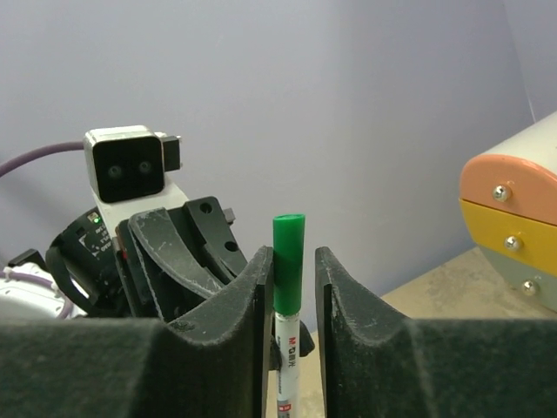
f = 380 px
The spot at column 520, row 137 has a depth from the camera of 47.3 cm.
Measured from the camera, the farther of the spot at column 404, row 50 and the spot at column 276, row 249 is the spot at column 404, row 50.
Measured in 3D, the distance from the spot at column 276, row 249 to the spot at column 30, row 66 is 67.8 cm.
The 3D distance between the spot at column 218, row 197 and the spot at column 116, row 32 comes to 31.7 cm.
